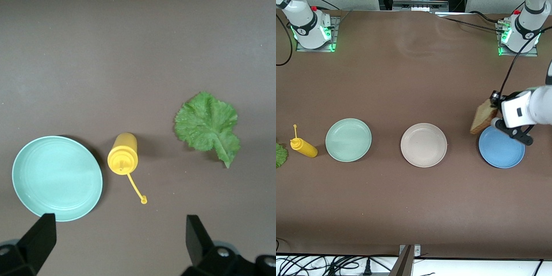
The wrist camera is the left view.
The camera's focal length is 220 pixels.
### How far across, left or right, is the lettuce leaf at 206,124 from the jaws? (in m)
0.156 metres to the right

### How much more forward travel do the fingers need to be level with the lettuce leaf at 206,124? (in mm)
about 303 millimetres

